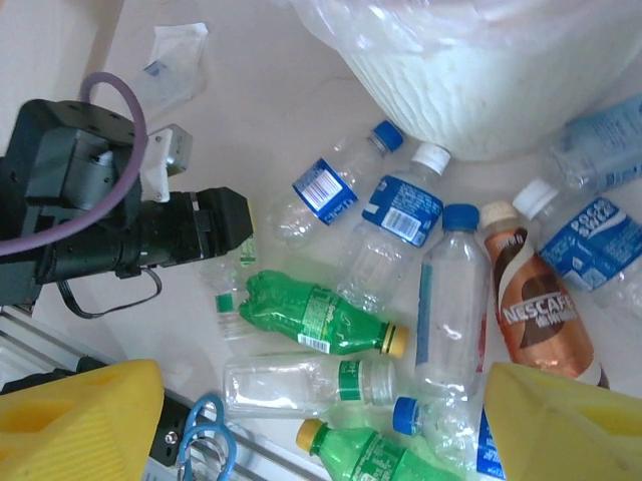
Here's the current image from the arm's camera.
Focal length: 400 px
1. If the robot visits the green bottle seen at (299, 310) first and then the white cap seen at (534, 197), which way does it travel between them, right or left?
right
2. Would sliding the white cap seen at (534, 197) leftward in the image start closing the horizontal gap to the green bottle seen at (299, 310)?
yes
